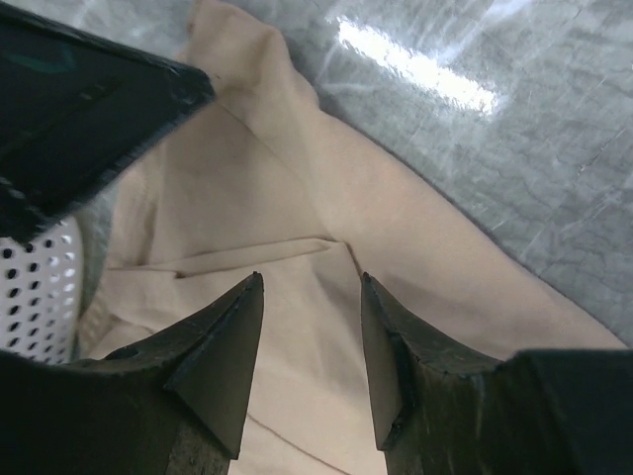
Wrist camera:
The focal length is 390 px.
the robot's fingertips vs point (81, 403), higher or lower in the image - higher
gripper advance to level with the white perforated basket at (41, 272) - 5 cm
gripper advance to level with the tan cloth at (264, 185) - 6 cm
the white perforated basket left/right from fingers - 16 cm to the left
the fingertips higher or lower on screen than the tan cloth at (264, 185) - lower
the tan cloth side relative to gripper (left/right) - left
